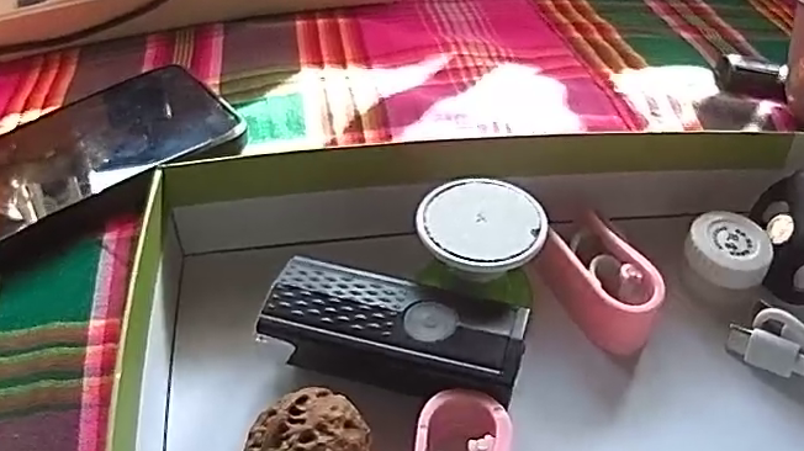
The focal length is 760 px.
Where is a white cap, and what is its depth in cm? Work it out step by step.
Location: (725, 253)
Edge pixels: (685, 239), (768, 267)
Size in the image = sqrt((768 - 685)^2 + (267 - 239)^2) = 88 px
Actual size: about 2.6 cm
Distance = focal length * actual size / size in the image = 760 * 2.6 / 88 = 22.5 cm
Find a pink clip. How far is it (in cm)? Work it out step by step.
Location: (602, 280)
Edge pixels: (571, 314), (644, 256)
Size in the image = sqrt((644 - 571)^2 + (314 - 256)^2) = 93 px
Actual size: about 2.7 cm
Distance = focal length * actual size / size in the image = 760 * 2.7 / 93 = 22.1 cm
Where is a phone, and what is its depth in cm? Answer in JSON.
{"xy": [41, 180], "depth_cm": 23.0}
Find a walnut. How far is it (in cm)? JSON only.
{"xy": [307, 447], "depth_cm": 15.5}
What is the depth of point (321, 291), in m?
0.185
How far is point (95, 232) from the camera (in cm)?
22.8
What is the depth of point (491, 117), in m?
0.287
